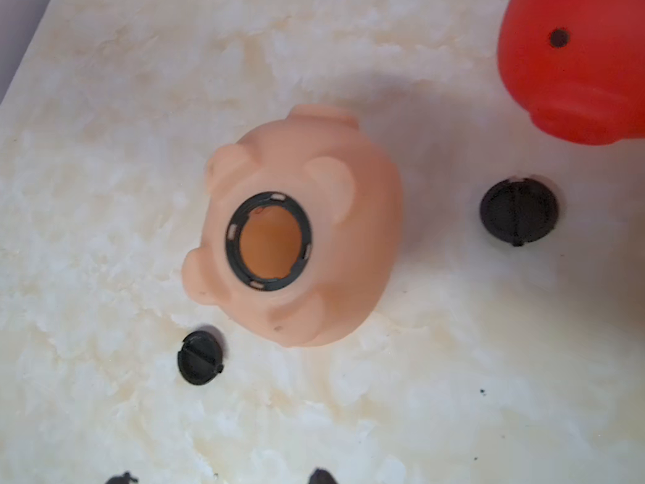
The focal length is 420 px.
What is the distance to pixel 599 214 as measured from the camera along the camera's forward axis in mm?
264

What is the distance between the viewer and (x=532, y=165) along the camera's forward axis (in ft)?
0.914

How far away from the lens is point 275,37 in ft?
1.144

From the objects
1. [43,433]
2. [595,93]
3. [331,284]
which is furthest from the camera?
[43,433]

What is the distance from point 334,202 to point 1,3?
53.9 centimetres

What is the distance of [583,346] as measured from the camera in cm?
24.7

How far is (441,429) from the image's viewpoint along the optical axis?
0.247 m

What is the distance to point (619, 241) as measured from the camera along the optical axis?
25.9 centimetres

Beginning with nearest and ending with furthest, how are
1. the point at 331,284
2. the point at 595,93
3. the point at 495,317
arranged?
the point at 331,284 < the point at 595,93 < the point at 495,317

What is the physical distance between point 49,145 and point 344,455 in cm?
38.9

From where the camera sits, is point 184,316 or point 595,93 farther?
point 184,316

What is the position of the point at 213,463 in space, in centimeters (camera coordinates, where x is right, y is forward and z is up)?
(-7.3, 26.4, -13.9)

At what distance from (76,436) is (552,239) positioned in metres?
0.348

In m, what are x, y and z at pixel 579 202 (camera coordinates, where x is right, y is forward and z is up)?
(0.132, 0.268, 0.018)

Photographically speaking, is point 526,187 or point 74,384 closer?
point 526,187

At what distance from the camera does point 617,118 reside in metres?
0.218

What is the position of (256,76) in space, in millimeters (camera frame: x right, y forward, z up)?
(-57, 343, 126)

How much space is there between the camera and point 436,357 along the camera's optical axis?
10.16 inches

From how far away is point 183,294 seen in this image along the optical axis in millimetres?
304

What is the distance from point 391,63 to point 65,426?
1.184ft

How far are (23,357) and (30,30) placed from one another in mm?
408

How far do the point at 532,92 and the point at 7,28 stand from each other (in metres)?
0.569
